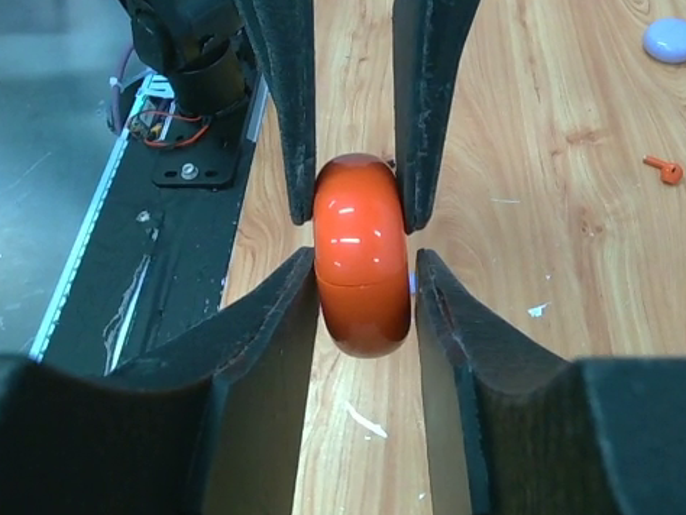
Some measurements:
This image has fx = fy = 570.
max dimension of the orange-red earbud at (x=361, y=243) - 0.045 meters.
the orange-red earbud at (x=361, y=243) real width - 0.018 meters.
the orange-red earbud at (x=361, y=243) depth from viewpoint - 0.111 meters.
